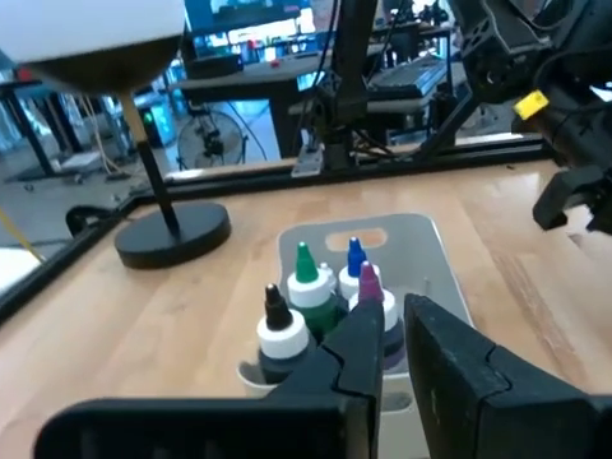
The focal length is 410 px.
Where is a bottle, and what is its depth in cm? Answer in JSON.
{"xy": [284, 337], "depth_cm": 23.7}
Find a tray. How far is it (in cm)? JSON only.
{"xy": [408, 255], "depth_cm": 40.1}
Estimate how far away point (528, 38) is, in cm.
38.2
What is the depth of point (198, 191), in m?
0.730
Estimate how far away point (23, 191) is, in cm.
381.7
